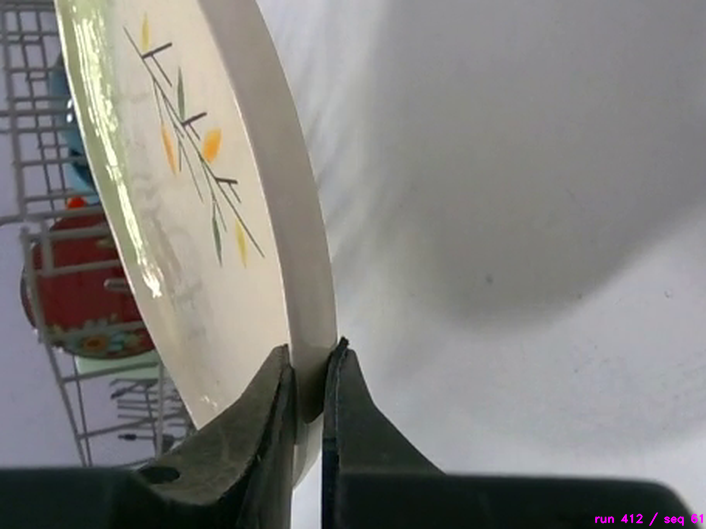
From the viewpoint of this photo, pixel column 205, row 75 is 6 in away.
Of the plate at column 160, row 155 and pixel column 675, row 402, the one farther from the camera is the plate at column 160, row 155.
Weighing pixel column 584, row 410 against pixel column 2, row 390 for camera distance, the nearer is pixel column 584, row 410.
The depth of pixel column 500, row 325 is 9 in.
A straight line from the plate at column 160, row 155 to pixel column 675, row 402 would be 7 in long.
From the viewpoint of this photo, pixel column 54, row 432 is 33 in away.
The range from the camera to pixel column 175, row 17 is 6 in.
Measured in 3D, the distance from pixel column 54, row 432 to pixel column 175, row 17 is 33 in.
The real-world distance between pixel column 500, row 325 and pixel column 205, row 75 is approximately 6 in.
